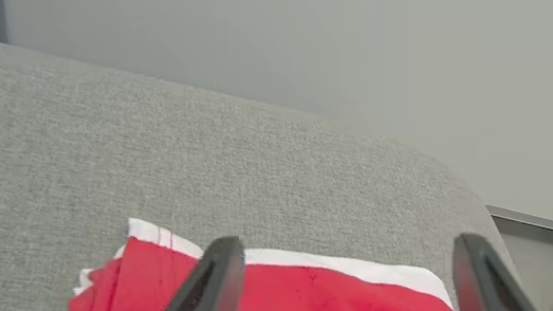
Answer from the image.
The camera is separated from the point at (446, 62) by 0.611 meters.
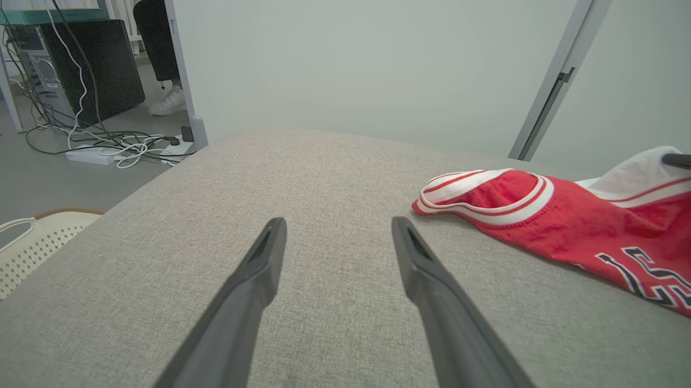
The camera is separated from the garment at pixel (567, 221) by 0.231 meters.
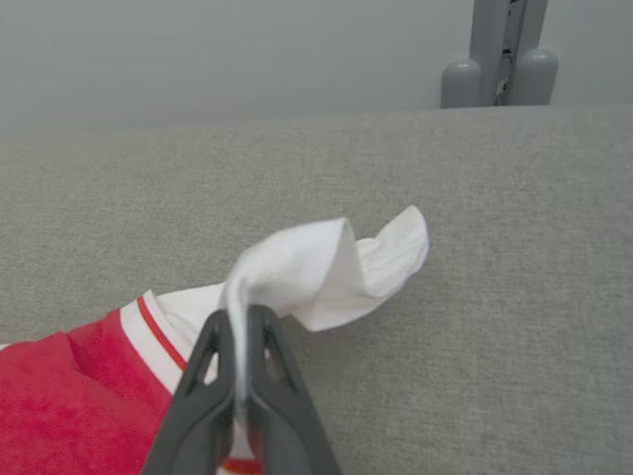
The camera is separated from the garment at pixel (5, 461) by 0.126 meters.
